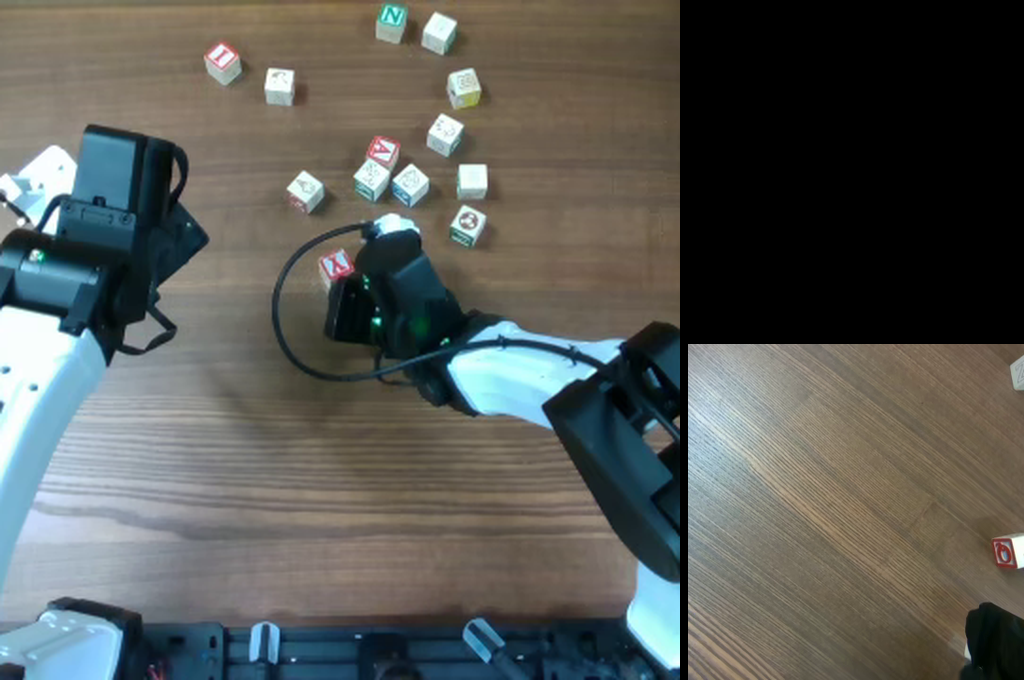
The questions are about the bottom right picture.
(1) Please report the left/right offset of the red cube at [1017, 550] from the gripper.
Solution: Close to 18 cm to the right.
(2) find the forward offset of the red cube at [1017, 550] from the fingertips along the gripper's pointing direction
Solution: 17 cm ahead.
